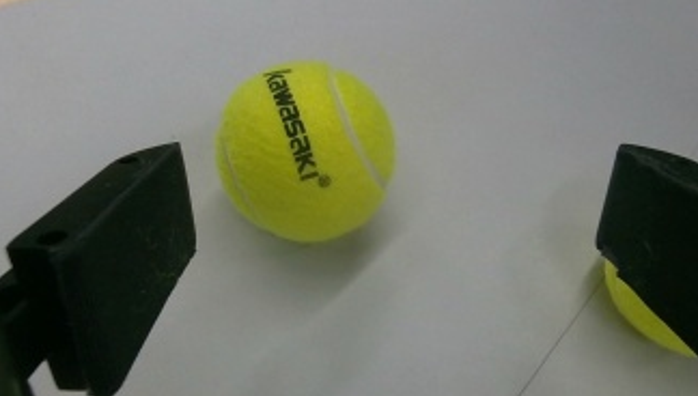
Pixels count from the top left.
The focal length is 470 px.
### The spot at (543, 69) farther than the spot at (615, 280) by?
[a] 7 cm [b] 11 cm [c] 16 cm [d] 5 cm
b

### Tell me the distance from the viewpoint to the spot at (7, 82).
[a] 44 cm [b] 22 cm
b

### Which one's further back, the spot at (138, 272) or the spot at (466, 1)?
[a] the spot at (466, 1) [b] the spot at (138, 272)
a

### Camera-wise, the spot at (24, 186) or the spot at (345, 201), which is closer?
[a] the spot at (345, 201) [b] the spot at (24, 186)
a

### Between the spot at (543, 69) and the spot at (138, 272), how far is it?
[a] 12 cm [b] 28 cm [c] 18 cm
b

